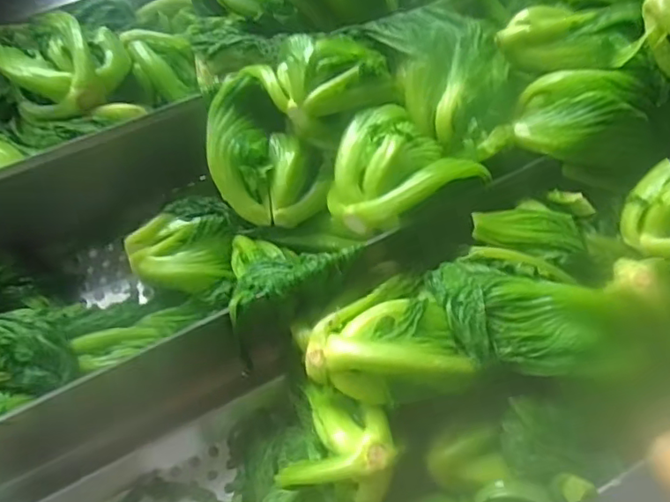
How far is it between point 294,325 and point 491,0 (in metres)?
0.488

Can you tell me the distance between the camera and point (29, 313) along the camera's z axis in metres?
0.570

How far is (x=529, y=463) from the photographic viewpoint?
0.474m

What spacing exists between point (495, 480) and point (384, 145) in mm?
316

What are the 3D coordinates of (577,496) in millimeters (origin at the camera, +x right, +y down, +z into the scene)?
(191, 193, 442)

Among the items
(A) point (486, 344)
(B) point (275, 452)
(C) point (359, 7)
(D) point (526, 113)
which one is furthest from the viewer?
(C) point (359, 7)

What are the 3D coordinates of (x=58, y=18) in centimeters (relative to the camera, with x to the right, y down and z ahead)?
(-32.5, -27.4, 66.2)

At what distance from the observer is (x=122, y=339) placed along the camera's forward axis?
57.0cm

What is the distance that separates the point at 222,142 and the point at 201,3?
28.2 cm

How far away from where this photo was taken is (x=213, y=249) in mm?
625

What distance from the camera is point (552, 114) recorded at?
1.868ft

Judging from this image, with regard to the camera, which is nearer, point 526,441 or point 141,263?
point 526,441

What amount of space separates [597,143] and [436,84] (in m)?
0.175

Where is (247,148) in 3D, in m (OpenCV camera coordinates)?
(-0.093, -0.109, 0.597)

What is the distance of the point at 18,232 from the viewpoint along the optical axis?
64.6 centimetres

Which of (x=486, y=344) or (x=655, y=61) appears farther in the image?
(x=655, y=61)

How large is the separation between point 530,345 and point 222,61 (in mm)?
481

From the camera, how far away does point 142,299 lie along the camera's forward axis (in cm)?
65.0

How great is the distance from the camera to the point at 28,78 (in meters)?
0.618

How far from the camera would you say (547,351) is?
1.554 feet

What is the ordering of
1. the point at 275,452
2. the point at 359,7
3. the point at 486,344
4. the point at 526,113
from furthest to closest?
the point at 359,7 → the point at 526,113 → the point at 275,452 → the point at 486,344

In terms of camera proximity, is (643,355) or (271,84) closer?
(643,355)

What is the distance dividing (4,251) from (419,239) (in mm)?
468
